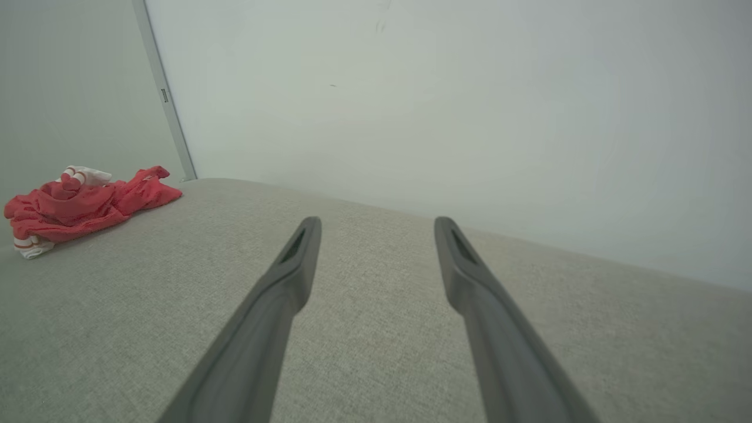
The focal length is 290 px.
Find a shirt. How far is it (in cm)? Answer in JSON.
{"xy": [77, 205], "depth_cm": 34.5}
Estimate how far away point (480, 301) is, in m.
0.07
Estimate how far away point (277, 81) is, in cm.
63.3
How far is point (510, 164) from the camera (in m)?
0.46
